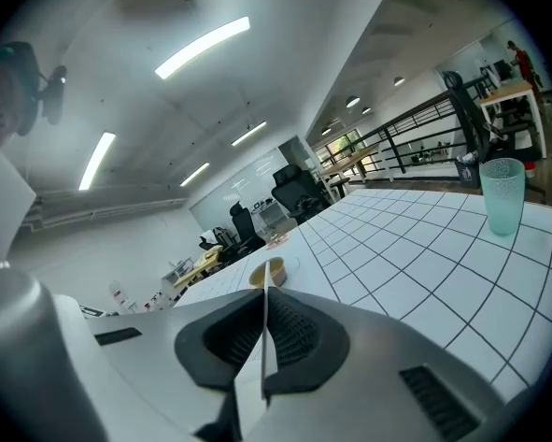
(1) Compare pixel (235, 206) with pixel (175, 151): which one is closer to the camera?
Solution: pixel (235, 206)
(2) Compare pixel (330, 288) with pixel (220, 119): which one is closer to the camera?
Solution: pixel (330, 288)
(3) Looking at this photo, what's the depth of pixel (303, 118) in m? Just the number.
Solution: 3.94
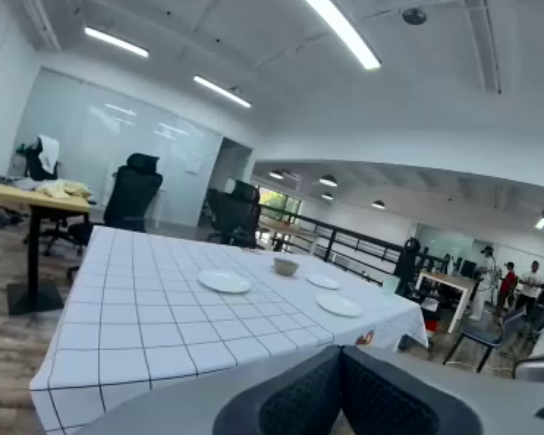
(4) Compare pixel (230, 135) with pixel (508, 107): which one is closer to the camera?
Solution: pixel (508, 107)
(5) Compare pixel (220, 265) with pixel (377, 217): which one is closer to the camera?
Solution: pixel (220, 265)
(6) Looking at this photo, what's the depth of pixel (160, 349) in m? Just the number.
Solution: 0.32
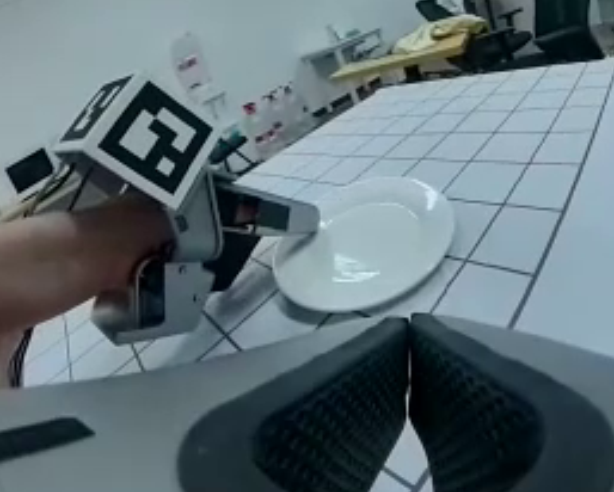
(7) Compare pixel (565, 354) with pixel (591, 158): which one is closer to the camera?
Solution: pixel (565, 354)
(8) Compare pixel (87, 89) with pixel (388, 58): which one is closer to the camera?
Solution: pixel (388, 58)
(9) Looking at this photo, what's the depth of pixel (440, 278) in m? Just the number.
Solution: 0.24
